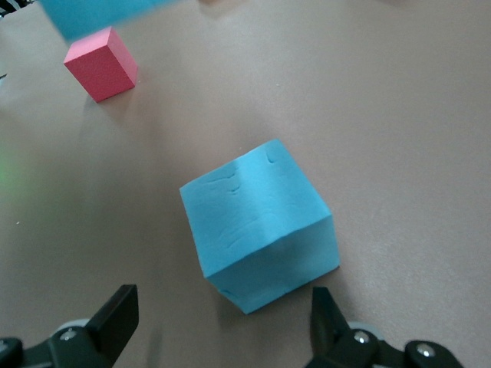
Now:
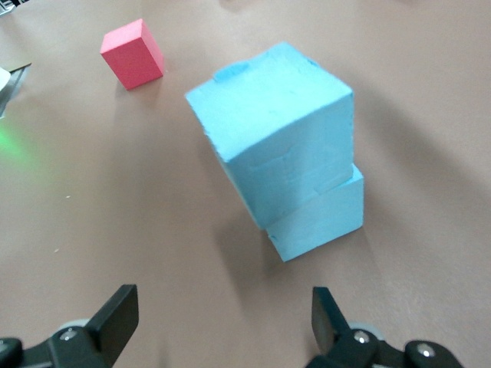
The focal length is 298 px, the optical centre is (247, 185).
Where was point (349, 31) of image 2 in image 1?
[334, 36]
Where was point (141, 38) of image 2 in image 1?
[108, 47]
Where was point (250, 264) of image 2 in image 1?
[206, 316]
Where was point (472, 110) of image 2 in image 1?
[472, 127]
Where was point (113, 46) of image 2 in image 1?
[77, 55]
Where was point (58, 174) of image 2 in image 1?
[13, 197]
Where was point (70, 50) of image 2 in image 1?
[46, 60]
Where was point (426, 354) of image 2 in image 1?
on the gripper
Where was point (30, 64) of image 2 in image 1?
[6, 74]
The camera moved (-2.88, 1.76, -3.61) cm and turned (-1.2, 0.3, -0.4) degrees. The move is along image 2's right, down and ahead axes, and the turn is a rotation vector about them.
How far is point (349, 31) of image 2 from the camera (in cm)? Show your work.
In image 1: (334, 36)
Lens distortion: small
Corrected for the turn = (334, 36) rotated by (1.2, -0.3, 0.4) degrees = (334, 29)
Disparity in x = 334 - 349 = -15 px
Pixels from centre = 334 - 247 = 87 px
Depth = (focal length · move right - pixels from centre · move ahead) / disparity = (298 · (-2.88) - 87 · (-3.61)) / (-15) = (-858.24 - (-314.07)) / (-15) = -544.17 / (-15) = 36.3 cm
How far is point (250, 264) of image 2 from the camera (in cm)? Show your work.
In image 1: (206, 316)
Lens distortion: small
Corrected for the turn = (206, 316) rotated by (1.2, -0.3, 0.4) degrees = (204, 308)
Disparity in x = 204 - 250 = -46 px
Pixels from centre = 204 - 247 = -43 px
Depth = (focal length · move right - pixels from centre · move ahead) / disparity = (298 · (-2.88) - (-43) · (-3.61)) / (-46) = (-858.24 - 155.23) / (-46) = -1013.47 / (-46) = 22.0 cm
